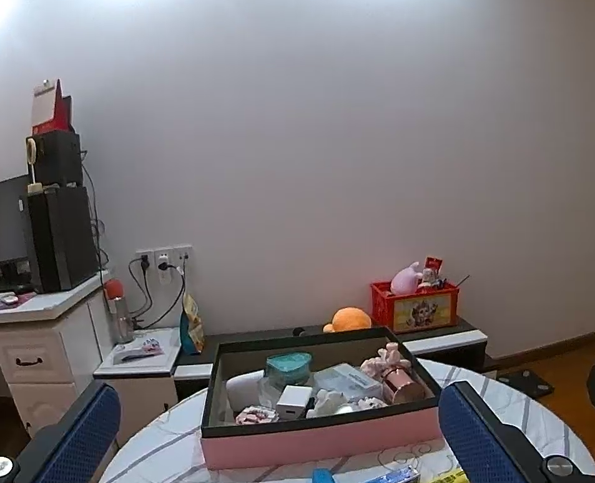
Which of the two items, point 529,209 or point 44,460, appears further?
point 529,209

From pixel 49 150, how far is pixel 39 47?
682 millimetres

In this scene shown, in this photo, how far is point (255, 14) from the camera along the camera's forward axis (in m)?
1.428

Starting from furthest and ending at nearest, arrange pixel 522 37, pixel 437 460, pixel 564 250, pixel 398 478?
1. pixel 564 250
2. pixel 522 37
3. pixel 437 460
4. pixel 398 478

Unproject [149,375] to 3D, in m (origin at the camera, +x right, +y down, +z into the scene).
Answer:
(-0.497, 0.448, 1.171)

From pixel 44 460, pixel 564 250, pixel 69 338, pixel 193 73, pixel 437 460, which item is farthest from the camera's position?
pixel 564 250

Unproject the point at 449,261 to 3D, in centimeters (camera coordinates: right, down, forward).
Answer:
(69.5, 8.3, 165.8)

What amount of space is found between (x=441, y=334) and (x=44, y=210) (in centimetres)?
152.5

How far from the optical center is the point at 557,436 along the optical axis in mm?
333

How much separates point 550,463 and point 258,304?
155.0 cm

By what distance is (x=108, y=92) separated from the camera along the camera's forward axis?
139.7 centimetres

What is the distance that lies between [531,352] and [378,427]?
188.9cm

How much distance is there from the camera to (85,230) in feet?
4.387

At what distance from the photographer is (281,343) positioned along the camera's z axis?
0.591m

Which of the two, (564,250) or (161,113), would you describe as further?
(564,250)

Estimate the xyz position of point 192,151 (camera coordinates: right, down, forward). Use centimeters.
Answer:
(-41.4, -36.3, 147.4)

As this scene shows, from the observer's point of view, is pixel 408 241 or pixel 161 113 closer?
pixel 161 113

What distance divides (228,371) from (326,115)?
1209 mm

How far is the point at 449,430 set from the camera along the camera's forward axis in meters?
0.094

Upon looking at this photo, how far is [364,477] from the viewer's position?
339mm

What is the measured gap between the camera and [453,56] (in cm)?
154.7

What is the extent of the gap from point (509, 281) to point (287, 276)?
1.112 m

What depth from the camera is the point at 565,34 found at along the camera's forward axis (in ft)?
5.229
